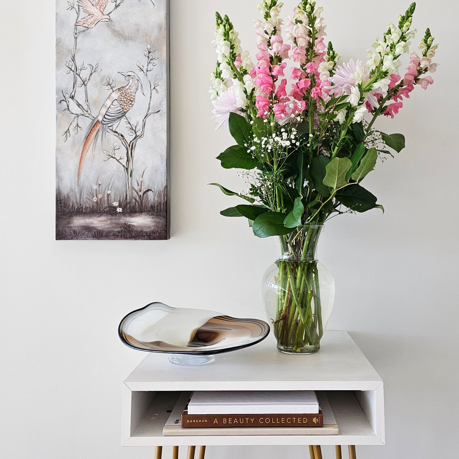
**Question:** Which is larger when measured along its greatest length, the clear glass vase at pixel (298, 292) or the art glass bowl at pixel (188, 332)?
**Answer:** The art glass bowl.

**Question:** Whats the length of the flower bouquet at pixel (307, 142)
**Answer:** 2.2 ft.

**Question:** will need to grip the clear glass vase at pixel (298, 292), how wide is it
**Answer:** 0.5 ft.

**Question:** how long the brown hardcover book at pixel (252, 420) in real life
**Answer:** 0.8 ft.

